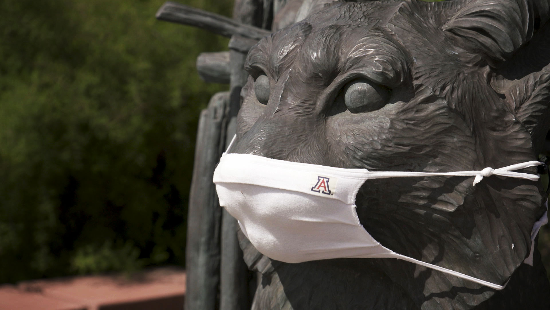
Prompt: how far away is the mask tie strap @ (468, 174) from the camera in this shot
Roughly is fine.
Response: 88 centimeters

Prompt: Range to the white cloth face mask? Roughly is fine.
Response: 88 centimeters

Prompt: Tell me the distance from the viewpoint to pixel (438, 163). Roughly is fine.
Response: 88 centimeters

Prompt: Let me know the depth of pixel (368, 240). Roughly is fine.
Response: 89 centimeters

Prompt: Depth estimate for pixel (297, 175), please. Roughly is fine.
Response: 87 centimeters

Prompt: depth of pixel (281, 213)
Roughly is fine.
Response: 88 centimeters

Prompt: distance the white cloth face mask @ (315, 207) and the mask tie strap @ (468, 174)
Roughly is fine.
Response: 15 centimeters

